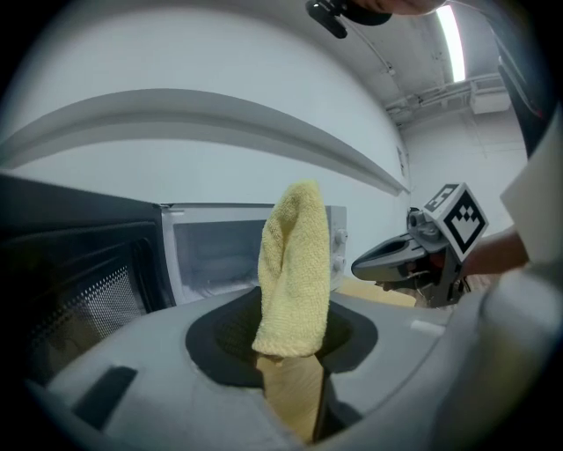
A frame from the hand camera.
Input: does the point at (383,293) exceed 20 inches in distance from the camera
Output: nope
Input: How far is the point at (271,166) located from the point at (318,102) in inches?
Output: 22.4 inches
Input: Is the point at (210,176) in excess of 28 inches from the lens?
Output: nope
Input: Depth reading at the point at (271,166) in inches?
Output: 27.3 inches
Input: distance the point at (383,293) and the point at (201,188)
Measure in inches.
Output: 30.5 inches
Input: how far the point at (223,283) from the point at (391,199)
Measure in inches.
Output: 95.9 inches
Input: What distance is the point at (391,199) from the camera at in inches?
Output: 68.5 inches
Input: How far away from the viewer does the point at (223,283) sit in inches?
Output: 12.9 inches
